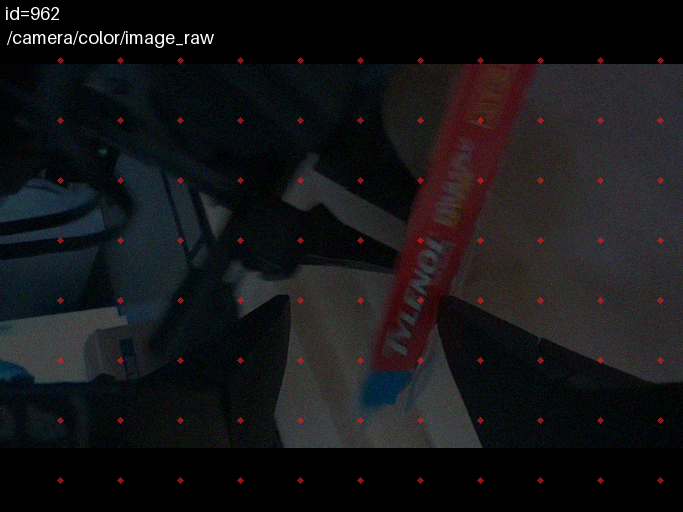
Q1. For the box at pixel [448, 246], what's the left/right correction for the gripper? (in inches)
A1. To be in line with the box at pixel [448, 246], the fingertips should slide 0.9 inches to the right.

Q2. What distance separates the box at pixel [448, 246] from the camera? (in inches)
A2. The z-distance from the camera to the box at pixel [448, 246] is 4.1 inches.

